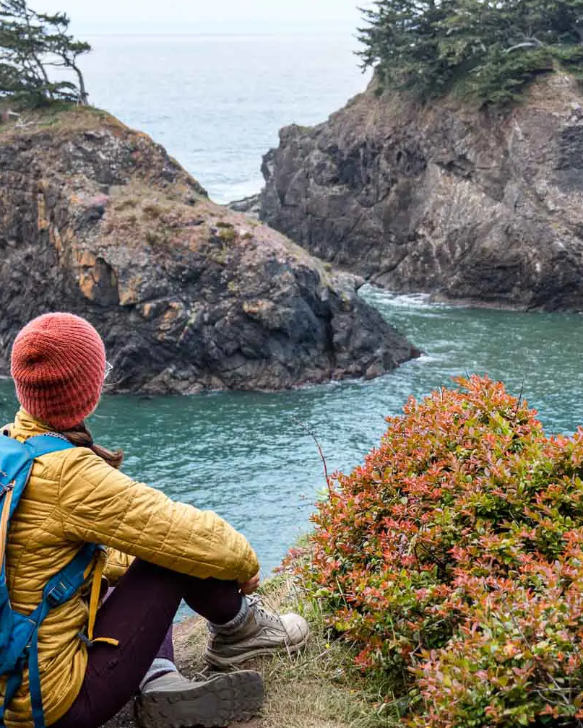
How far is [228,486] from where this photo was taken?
29.3 m

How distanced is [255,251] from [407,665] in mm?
34333

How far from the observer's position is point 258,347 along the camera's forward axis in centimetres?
3933

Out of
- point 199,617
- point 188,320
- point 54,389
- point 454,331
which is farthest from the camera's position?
point 454,331

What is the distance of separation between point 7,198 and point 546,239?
2429 cm

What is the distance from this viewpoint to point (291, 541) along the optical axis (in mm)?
25301

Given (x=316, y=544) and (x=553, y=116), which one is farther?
(x=553, y=116)

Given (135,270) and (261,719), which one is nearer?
(261,719)

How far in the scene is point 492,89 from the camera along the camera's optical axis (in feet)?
180

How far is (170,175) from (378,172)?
1845cm

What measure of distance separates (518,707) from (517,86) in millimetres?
53171

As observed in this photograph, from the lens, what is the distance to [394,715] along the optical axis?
694cm

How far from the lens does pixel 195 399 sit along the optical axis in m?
37.6

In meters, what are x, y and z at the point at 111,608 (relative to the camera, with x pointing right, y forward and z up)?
(-1.03, 6.25, -1.39)

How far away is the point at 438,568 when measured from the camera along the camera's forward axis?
7103 mm

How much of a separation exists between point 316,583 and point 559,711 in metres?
2.98

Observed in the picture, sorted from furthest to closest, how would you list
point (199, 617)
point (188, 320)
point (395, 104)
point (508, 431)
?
point (395, 104)
point (188, 320)
point (199, 617)
point (508, 431)

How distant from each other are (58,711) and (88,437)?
1529 millimetres

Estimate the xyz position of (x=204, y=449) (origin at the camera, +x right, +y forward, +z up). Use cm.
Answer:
(-260, 3246, -254)

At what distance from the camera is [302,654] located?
7.56m

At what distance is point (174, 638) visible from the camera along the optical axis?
9.32 meters

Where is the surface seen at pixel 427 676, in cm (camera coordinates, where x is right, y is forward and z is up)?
(68, 559, -156)
